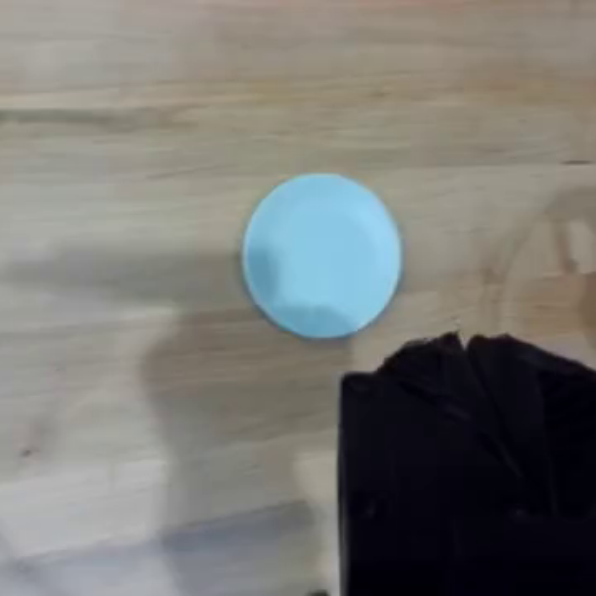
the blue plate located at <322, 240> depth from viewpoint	42.7 centimeters
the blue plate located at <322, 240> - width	11.5 centimeters
